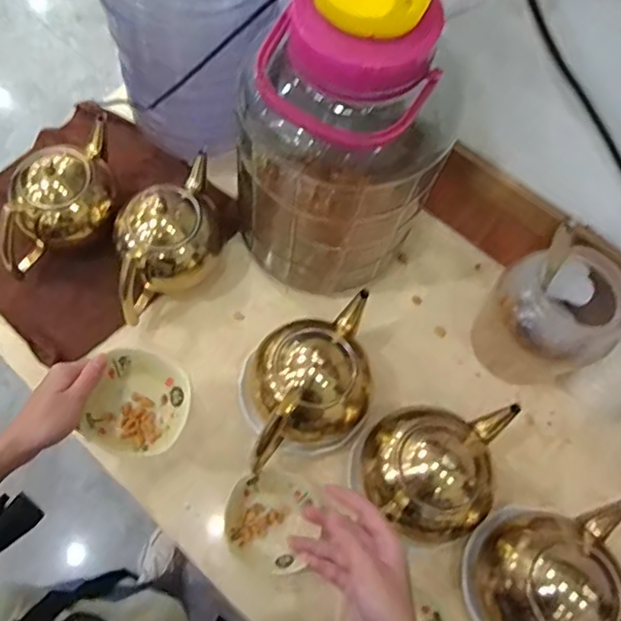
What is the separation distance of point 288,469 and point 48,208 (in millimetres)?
413

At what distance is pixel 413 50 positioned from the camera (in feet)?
1.550

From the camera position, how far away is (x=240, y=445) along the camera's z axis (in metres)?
0.674

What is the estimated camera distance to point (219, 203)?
77.2cm

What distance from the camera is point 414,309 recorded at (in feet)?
2.503

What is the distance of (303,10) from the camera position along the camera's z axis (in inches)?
18.44

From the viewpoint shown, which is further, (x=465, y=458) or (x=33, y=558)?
(x=33, y=558)

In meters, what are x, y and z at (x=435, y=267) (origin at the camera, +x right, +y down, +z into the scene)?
(0.164, -0.057, 0.790)

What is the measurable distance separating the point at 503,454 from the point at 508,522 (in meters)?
0.092

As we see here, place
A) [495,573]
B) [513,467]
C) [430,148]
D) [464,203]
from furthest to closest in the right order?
[464,203], [513,467], [495,573], [430,148]

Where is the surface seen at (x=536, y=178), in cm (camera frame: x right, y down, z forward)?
(25.5, -15.1, 68.4)

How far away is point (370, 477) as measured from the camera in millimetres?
618

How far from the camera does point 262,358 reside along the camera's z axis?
631 millimetres

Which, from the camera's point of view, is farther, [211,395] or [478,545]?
[211,395]

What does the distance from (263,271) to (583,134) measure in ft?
1.243

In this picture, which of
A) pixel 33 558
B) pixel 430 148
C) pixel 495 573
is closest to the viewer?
pixel 430 148

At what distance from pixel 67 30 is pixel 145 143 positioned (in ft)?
4.238

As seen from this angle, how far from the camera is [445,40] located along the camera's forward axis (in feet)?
1.990

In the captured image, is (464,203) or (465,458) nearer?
(465,458)

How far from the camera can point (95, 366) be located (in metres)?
0.530

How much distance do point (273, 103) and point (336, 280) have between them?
249mm

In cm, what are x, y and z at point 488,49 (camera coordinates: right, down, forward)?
(18.1, -26.8, 60.6)

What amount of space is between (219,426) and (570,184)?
472 mm
